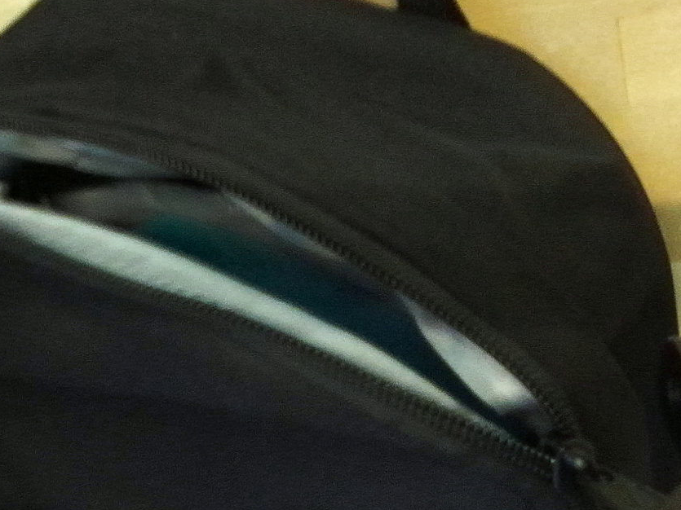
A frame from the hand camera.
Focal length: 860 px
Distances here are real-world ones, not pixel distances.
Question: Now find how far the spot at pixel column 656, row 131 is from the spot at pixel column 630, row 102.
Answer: 12 mm

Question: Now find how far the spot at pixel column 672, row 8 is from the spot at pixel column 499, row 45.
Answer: 49 mm

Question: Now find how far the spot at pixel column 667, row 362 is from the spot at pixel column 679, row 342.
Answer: 4 mm

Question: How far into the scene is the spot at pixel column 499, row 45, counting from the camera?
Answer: 251 mm

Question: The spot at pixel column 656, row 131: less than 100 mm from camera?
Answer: no

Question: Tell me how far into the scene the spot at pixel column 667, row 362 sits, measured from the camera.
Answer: 142 mm

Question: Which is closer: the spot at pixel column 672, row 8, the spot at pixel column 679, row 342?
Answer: the spot at pixel column 679, row 342

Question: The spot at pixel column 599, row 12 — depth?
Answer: 248 mm

